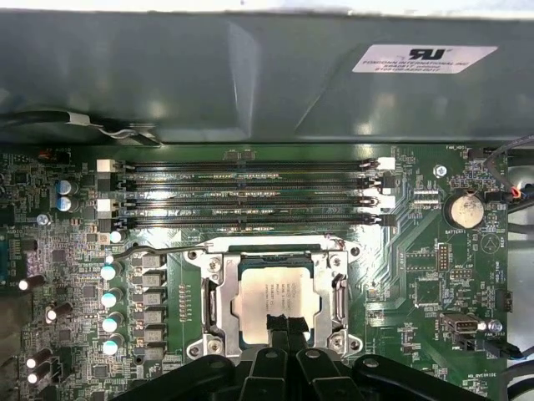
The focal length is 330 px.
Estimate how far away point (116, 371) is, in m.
0.19
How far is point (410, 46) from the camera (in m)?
0.08
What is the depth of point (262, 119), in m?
0.14
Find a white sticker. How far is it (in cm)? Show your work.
Position in the image: (409, 58)
Edge pixels: (361, 58), (480, 60)
Apparent span = √((480 - 361)² + (60 - 58)²) = 119 px
Physical span ≈ 3.1 cm
Depth = focal length · physical span / apparent span = 330 · 3.1 / 119 = 8.6 cm
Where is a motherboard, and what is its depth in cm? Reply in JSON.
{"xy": [154, 256], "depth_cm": 18.4}
